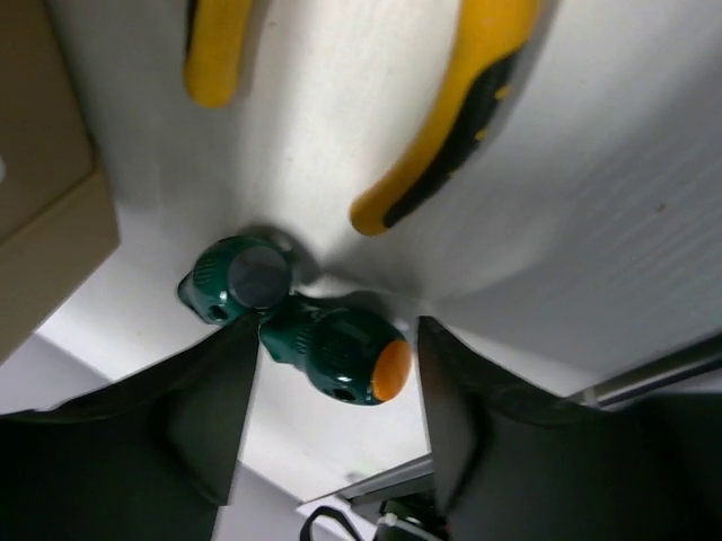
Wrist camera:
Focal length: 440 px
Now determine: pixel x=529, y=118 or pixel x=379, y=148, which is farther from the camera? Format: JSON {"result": "pixel x=379, y=148"}
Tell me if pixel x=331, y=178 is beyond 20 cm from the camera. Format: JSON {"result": false}
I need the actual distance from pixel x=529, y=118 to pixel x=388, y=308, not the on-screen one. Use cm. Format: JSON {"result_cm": 8.9}
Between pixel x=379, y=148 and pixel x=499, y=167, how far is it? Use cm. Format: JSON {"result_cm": 3.1}
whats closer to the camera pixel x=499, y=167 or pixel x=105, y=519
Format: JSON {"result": "pixel x=105, y=519"}
